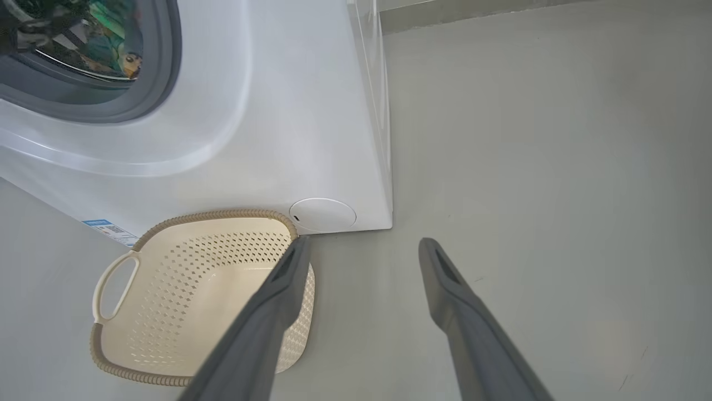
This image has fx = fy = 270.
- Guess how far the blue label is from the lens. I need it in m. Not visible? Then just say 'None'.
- Around 0.503 m.
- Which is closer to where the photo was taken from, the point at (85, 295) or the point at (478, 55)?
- The point at (85, 295).
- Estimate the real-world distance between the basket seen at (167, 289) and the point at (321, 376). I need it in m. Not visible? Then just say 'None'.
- Around 0.293 m.
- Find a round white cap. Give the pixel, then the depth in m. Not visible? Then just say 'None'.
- (323, 214), 0.425 m
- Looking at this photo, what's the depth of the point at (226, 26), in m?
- Around 0.219 m.
